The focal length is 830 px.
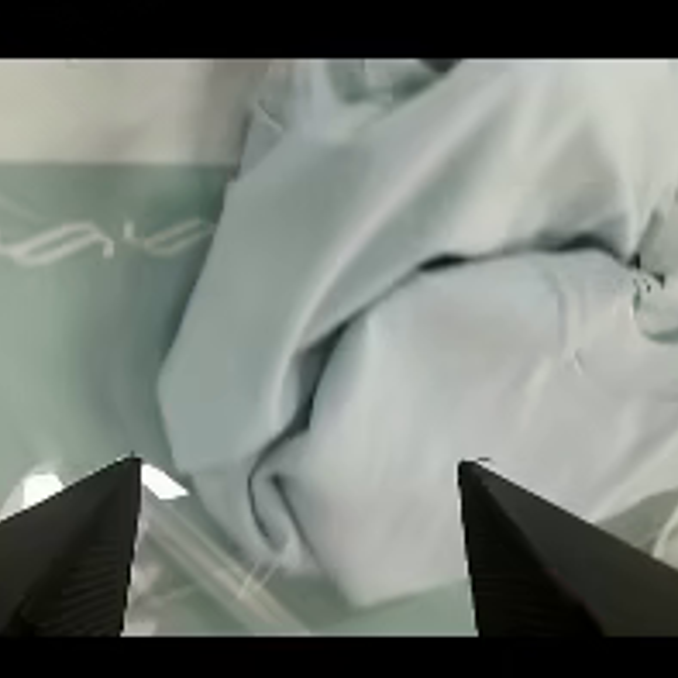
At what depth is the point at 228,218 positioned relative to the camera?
231 mm

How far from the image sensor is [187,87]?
209 mm

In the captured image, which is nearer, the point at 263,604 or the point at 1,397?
the point at 1,397

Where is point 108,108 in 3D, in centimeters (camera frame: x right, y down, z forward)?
(-5.5, -5.5, 19.6)

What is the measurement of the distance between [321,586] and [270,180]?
0.547 feet

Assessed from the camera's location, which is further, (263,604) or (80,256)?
(263,604)

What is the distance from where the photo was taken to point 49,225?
0.638ft

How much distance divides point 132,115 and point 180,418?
0.086m

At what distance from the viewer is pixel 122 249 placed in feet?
0.690

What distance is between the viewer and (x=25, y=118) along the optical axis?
18.4cm

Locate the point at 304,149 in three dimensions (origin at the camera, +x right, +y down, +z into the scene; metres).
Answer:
(-0.010, -0.053, 0.235)

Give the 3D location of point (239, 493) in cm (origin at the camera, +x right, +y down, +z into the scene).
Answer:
(-3.1, 4.9, 25.7)

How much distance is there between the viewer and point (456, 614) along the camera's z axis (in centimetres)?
41.1

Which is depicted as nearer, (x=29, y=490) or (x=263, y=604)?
(x=29, y=490)

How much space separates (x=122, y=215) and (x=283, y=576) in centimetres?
15.5

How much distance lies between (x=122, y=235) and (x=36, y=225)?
0.023 m

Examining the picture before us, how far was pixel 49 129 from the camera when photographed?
188 mm

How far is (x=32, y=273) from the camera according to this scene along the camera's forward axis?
0.195m

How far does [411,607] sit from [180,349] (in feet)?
0.672

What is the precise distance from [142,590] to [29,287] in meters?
0.107

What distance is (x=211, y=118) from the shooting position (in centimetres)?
21.7
